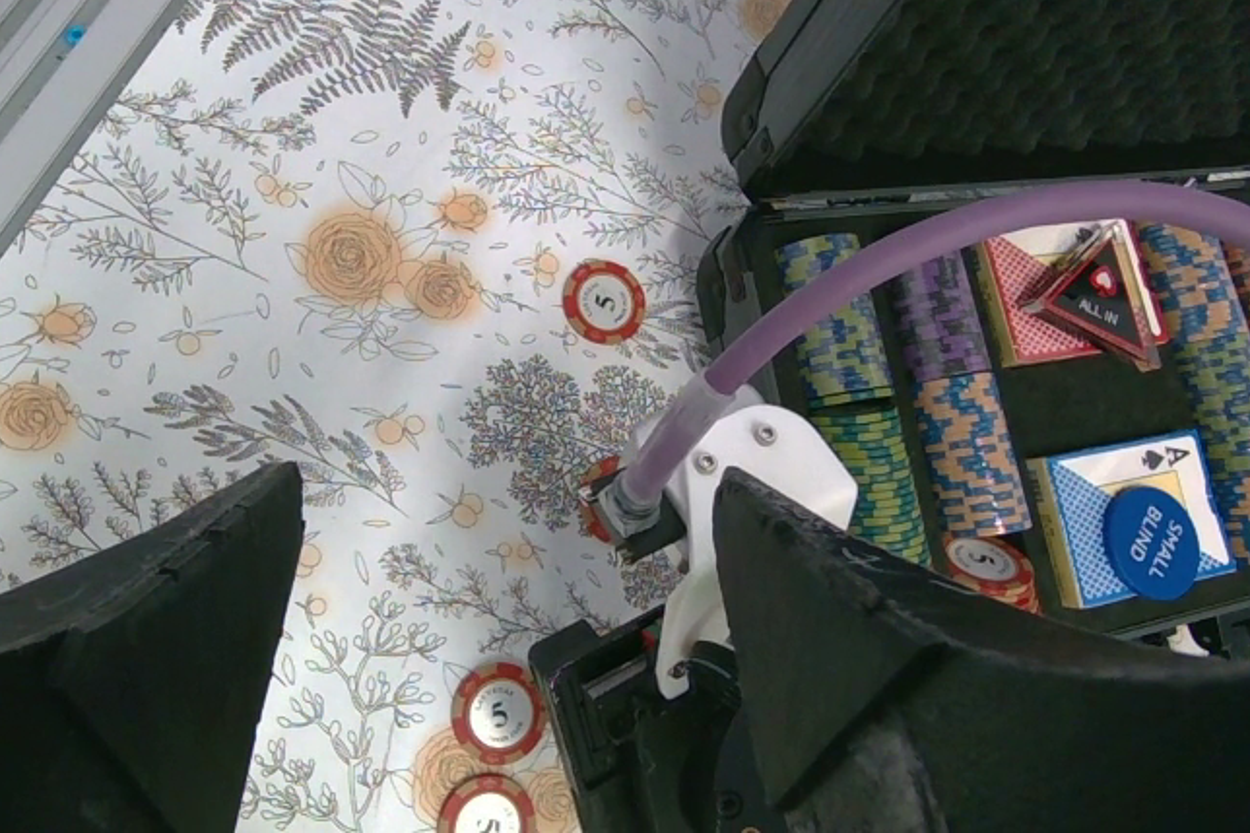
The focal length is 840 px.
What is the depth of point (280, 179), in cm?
36.3
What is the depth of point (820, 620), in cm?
9.6
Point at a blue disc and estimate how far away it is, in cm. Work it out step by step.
Position in the image: (1153, 550)
Opposite edges: (1152, 488), (1152, 599)
Apparent size = 599 - 488 = 111 px
True size: about 4.8 cm
Depth = focal length * true size / apparent size = 840 * 4.8 / 111 = 36.3 cm
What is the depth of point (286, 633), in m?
0.329
